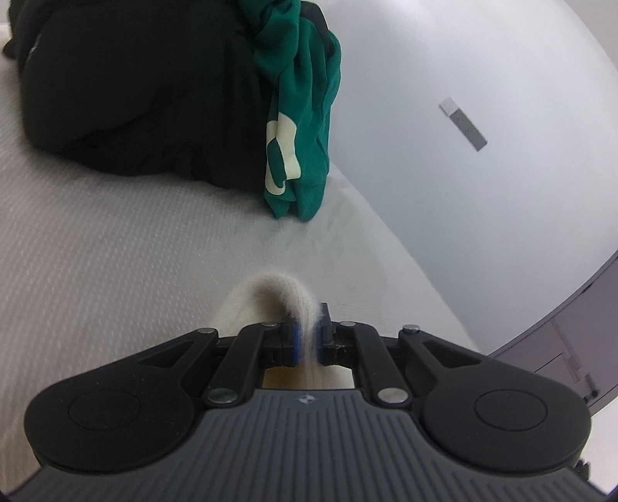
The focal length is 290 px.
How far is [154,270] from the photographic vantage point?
218mm

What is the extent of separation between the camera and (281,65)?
0.800 ft

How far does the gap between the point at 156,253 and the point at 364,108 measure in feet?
5.386

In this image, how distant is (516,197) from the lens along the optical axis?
55.13 inches

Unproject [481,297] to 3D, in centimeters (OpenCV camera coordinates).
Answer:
(111.7, 36.9, 161.9)

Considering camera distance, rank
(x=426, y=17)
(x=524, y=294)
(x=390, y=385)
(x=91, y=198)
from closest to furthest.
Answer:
(x=390, y=385) < (x=91, y=198) < (x=426, y=17) < (x=524, y=294)

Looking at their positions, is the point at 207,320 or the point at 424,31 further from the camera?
the point at 424,31

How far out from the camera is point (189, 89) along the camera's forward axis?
21.2 cm

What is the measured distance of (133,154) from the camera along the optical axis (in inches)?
8.56

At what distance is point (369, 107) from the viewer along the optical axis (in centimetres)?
156.7

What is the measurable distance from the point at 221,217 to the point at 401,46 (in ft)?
5.570

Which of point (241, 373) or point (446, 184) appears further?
point (446, 184)

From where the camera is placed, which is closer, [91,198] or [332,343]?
[332,343]

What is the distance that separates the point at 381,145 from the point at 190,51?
156.6 cm

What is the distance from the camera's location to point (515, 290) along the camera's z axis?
1522 mm

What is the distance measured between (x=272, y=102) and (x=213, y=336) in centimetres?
24.9

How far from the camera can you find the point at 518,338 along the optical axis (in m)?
1.547

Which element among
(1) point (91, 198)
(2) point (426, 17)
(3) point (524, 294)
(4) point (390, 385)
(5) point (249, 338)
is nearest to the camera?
(4) point (390, 385)

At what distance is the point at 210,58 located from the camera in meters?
0.211

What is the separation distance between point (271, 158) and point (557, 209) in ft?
6.228

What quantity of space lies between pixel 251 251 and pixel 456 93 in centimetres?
165.2

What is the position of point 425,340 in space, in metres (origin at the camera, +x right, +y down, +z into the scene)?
(0.040, 0.034, 0.089)

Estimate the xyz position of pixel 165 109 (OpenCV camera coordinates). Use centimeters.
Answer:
(-12.6, -11.4, 20.5)
